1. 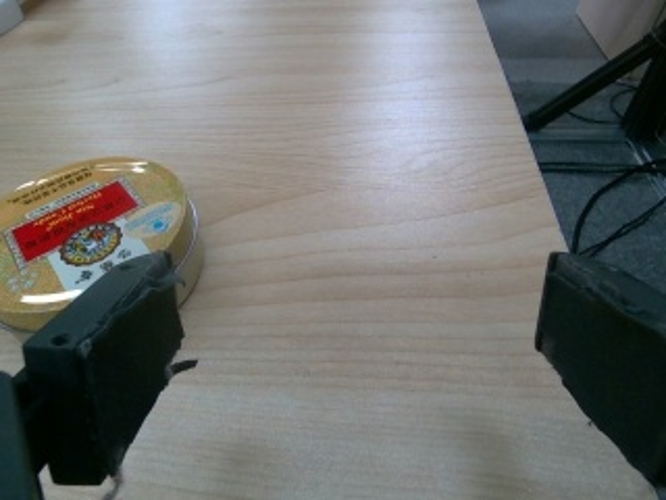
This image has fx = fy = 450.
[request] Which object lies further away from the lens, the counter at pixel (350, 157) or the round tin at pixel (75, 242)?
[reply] counter
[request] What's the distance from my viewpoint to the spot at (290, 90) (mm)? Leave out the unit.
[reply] 243
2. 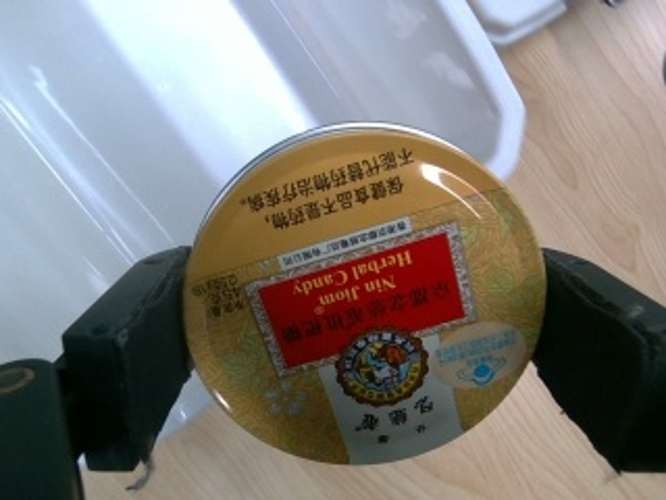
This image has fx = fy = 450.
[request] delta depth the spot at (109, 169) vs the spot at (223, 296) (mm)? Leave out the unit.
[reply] 165
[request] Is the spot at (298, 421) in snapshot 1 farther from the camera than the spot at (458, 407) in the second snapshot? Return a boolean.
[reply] True
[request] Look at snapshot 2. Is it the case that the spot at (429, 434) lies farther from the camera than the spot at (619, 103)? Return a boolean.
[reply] False
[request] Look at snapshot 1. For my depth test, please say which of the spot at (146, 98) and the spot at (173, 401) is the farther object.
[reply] spot at (146, 98)
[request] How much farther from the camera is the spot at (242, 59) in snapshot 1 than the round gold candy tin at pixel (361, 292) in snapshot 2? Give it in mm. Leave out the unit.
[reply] 198
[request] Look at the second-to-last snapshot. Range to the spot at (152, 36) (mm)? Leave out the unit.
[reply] 303
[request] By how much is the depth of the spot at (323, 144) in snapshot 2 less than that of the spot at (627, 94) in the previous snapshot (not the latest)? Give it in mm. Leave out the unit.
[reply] 1347
